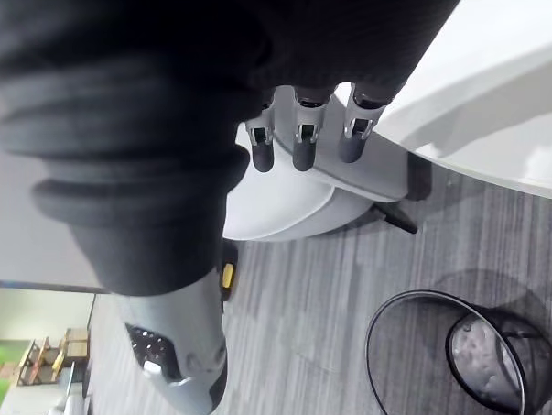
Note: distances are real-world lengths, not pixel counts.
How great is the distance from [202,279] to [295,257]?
1.075 meters

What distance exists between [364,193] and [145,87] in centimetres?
57.2

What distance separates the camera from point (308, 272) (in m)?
1.033

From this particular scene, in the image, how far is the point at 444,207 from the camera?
70.5cm

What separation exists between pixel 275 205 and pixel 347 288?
444 mm

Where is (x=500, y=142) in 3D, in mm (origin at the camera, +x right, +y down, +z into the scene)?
(87, -25, 110)

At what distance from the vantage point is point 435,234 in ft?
2.325

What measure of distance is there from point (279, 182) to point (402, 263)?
0.430 metres

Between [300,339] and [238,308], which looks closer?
[300,339]

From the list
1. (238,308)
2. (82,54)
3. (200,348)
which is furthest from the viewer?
(238,308)

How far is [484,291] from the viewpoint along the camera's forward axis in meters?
0.597

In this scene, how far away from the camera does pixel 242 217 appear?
0.699m

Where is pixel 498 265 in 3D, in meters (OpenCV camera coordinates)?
(0.467, 0.121, 0.592)

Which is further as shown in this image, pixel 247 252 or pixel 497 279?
pixel 247 252

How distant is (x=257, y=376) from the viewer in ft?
3.738

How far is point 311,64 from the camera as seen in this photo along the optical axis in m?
0.062

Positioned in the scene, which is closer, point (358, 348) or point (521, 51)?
point (521, 51)

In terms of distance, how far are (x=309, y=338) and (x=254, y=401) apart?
43.6 cm

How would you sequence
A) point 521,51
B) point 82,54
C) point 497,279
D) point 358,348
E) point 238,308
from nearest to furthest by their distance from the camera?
point 82,54
point 521,51
point 497,279
point 358,348
point 238,308

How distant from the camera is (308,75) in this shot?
0.066 metres

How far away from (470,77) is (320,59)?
9.4 cm

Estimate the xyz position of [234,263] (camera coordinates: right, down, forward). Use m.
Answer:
(-0.225, 0.302, 1.503)

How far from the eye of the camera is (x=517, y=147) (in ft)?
0.351
